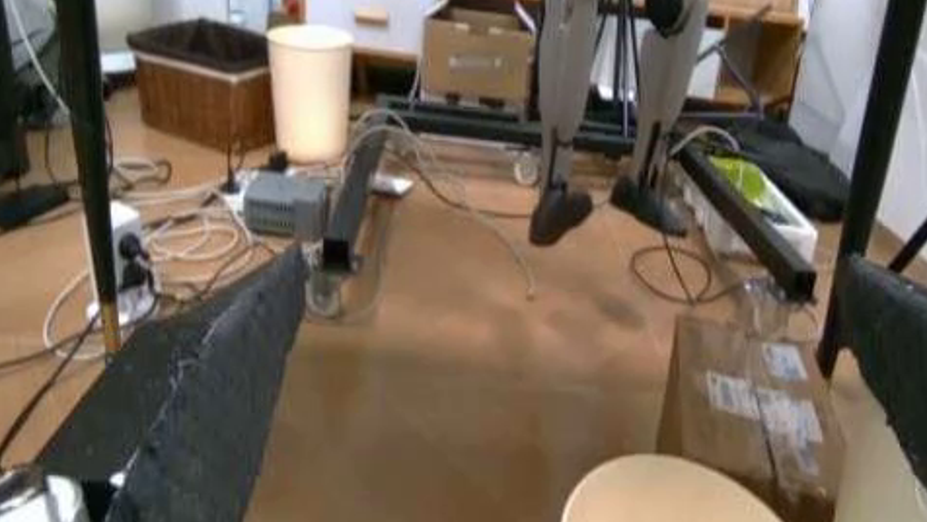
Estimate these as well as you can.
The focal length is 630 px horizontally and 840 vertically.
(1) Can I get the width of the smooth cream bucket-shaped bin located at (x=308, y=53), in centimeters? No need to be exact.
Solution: 21 cm
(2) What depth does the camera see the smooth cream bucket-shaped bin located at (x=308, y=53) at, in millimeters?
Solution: 1764 mm
